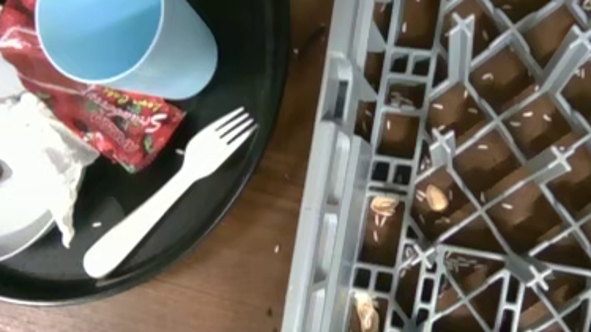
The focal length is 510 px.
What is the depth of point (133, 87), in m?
0.294
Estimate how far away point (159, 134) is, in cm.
34.4
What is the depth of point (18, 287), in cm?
36.8
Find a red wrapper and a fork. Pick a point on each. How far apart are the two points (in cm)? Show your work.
Red wrapper: at (125, 123), depth: about 34.5 cm
Fork: at (216, 142), depth: about 34.1 cm
Offset across the image: about 6.5 cm
Depth offset = 34.5 - 34.1 = 0.4 cm
Total distance = sqrt(offset across the image^2 + depth offset^2) = sqrt(6.5^2 + 0.4^2) = 6.5 cm
